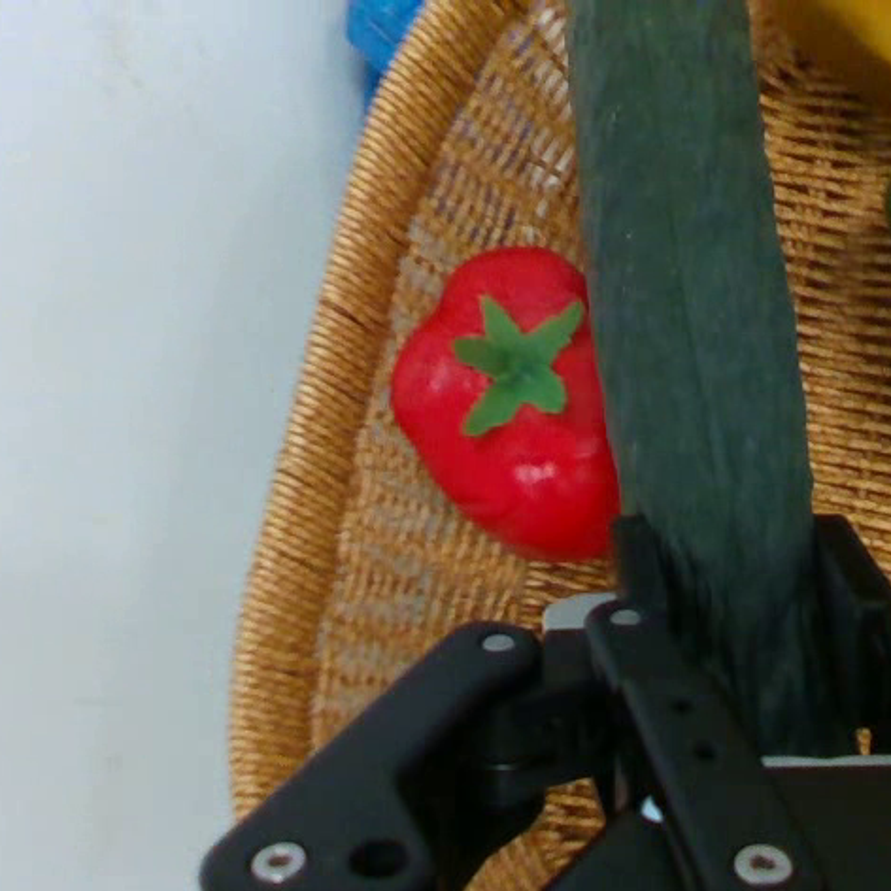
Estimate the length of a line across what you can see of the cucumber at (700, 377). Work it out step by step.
Actual size ≈ 3.2 cm
Edges: (605, 390), (798, 364)
Size in pixels = √((798 − 605)² + (390 − 364)²) = 195 px
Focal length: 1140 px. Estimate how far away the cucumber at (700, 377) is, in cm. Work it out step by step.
Distance = focal length × actual size ÷ size in pixels = 1140 × 3.2 ÷ 195 = 18.7 cm
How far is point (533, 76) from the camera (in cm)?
31.6
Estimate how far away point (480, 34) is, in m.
0.303
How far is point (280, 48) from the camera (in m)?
0.435
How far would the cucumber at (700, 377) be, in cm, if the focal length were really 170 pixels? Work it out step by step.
Distance = focal length × actual size ÷ size in pixels = 170 × 3.2 ÷ 195 = 2.8 cm
